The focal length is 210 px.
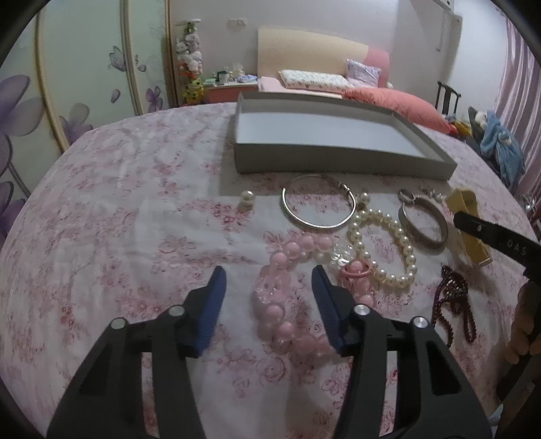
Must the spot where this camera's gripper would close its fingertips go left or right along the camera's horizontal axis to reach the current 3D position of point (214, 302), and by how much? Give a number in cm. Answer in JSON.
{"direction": "left", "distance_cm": 2.6}

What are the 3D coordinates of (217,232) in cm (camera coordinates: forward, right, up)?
(16.1, -4.1, -1.0)

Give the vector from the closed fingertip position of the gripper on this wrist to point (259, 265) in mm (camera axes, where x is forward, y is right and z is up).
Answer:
(13, -7, 3)

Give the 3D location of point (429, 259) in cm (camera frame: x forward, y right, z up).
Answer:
(14.8, 14.7, -3.6)

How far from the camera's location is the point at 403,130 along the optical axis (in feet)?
1.08

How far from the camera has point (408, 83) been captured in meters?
1.78

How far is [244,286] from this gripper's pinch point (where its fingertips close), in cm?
1.9

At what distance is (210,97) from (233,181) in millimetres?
1849

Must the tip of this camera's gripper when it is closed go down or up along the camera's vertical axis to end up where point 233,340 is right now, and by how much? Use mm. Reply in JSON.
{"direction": "down", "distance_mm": 37}

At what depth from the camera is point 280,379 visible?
0.09 meters

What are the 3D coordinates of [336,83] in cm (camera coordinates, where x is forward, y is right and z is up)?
(149.2, 59.2, 122.4)

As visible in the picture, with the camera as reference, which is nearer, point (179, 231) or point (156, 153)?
point (179, 231)

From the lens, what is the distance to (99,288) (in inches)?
4.59

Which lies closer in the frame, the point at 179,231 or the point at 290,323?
the point at 290,323

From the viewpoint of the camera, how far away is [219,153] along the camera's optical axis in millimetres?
237

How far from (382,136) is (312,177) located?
8.17 inches

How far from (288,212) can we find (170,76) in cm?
223.4

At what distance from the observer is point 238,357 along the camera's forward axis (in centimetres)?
10.1

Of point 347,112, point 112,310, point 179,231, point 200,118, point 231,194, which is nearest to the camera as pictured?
point 112,310

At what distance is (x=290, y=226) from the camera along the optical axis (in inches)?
6.62

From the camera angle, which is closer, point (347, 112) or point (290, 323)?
point (290, 323)

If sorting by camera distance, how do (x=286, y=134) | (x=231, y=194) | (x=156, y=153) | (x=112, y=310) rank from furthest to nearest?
(x=286, y=134) > (x=156, y=153) > (x=231, y=194) > (x=112, y=310)

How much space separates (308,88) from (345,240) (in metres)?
1.77

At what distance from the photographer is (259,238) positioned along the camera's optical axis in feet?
0.52

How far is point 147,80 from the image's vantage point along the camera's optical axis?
1.14 meters

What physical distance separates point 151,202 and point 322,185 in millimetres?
172

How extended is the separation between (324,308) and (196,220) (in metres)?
0.12
